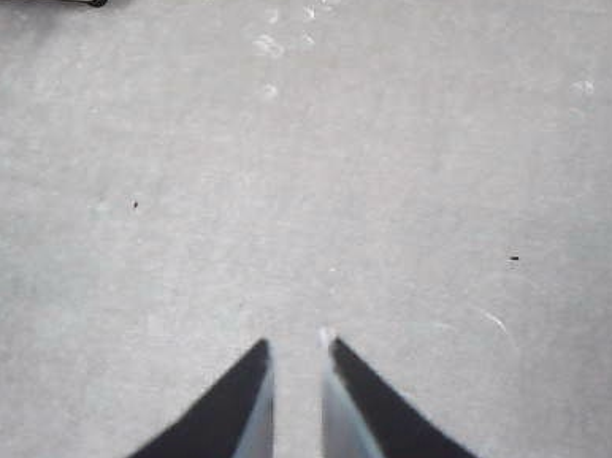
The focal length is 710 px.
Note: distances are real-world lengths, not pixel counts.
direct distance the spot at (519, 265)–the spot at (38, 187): 31.8 centimetres
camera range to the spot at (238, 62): 53.2 centimetres
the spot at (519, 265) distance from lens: 44.3 centimetres
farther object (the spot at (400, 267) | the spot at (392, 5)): the spot at (392, 5)
